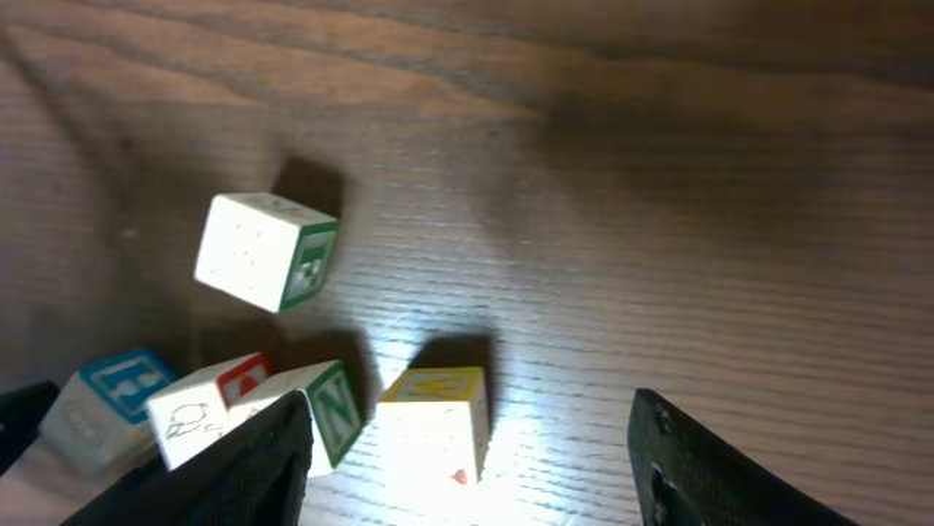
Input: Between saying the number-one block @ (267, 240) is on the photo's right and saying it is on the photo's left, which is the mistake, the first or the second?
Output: the first
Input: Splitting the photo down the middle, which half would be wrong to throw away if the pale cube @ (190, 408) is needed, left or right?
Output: left
